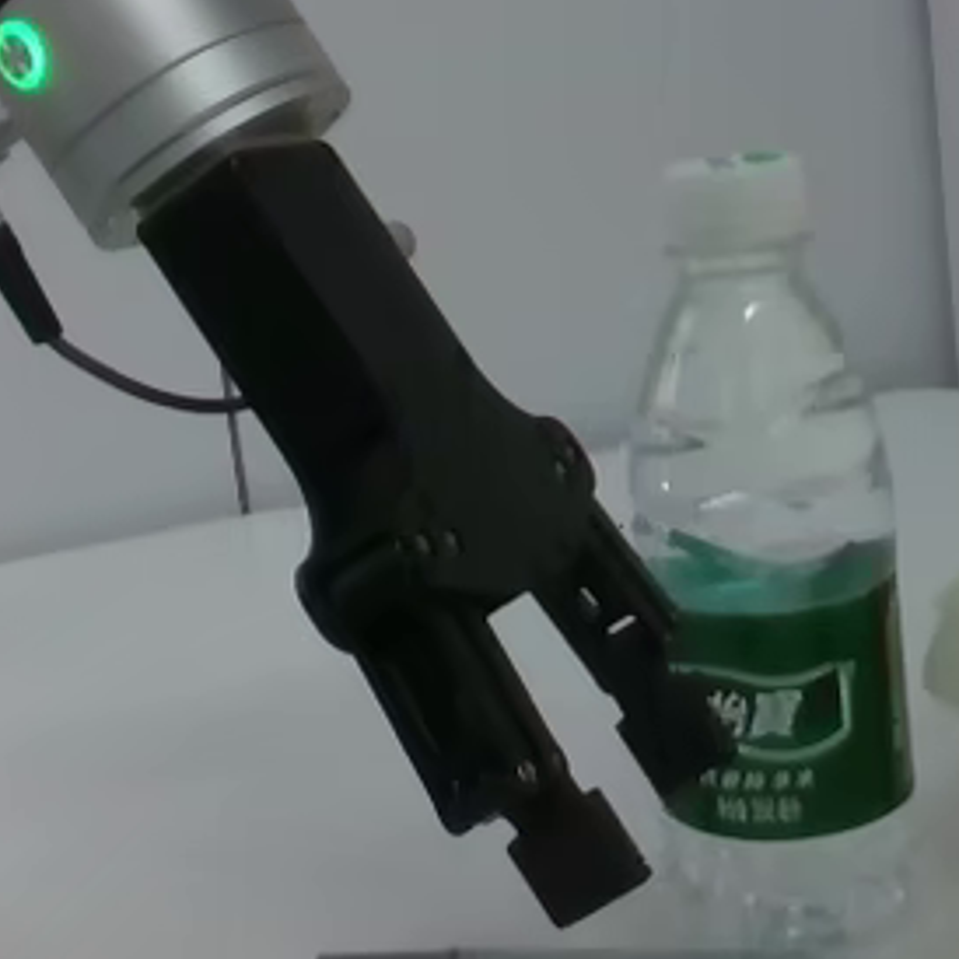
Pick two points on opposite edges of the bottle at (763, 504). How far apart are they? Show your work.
Physical size ≈ 17.8 cm
Edges: (738, 159), (795, 945)
Size in the image = √((795 - 738)² + (945 - 159)²) = 788 px
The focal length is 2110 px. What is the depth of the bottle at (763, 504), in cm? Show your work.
Depth = focal length × physical size / size in the image = 2110 × 17.8 / 788 = 47.7 cm
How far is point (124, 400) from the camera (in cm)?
89.0
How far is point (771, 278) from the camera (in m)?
0.461
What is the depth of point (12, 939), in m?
0.529
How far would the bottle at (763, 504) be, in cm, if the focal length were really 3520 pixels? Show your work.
Depth = focal length × physical size / size in the image = 3520 × 17.8 / 788 = 79.5 cm
